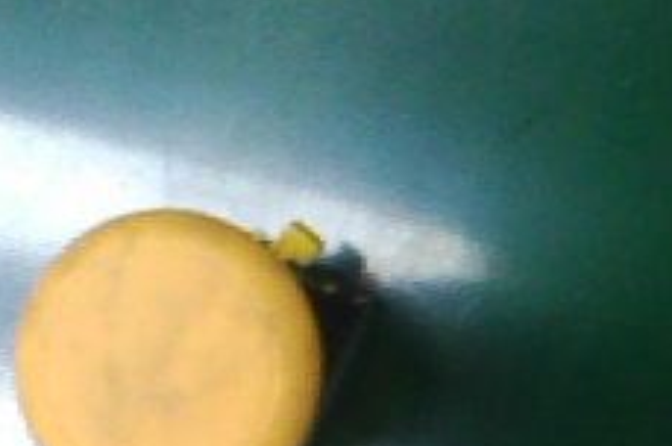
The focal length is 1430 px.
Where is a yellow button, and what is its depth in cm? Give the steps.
Location: (168, 347)
Edge pixels: (24, 317), (316, 414)
Size in pixels = √((316 - 24)² + (414 - 317)²) = 308 px
Real size ≈ 3.4 cm
Depth = focal length × real size / size in pixels = 1430 × 3.4 / 308 = 15.8 cm
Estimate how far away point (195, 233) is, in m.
0.157
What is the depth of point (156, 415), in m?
0.156
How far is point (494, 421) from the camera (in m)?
0.236
